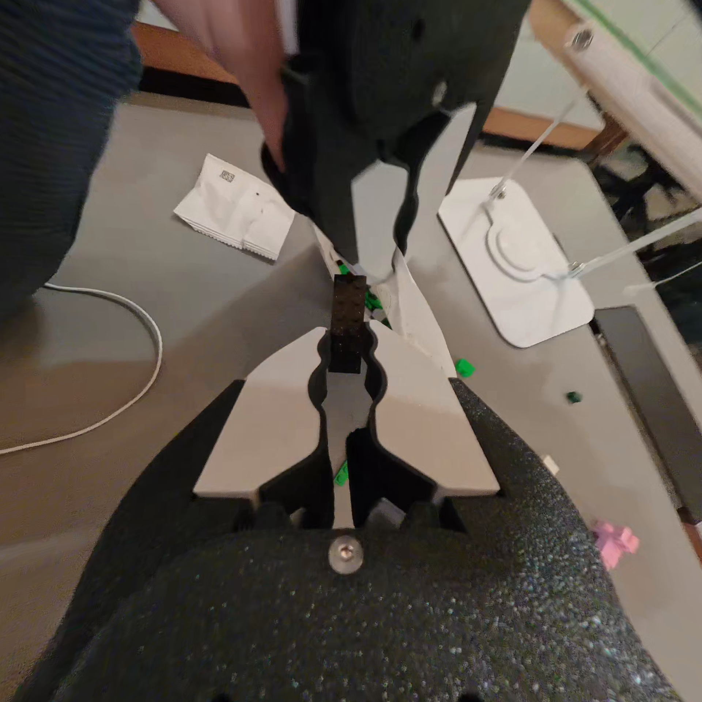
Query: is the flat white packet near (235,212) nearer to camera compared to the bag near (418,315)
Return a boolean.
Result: False
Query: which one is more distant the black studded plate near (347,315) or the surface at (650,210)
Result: The surface at (650,210).
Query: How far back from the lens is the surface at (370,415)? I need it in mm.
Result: About 82 mm.
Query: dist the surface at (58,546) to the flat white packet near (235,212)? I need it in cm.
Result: About 26.0 cm.
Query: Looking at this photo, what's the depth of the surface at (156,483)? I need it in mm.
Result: About 64 mm.
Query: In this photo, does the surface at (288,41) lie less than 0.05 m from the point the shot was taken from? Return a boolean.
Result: False
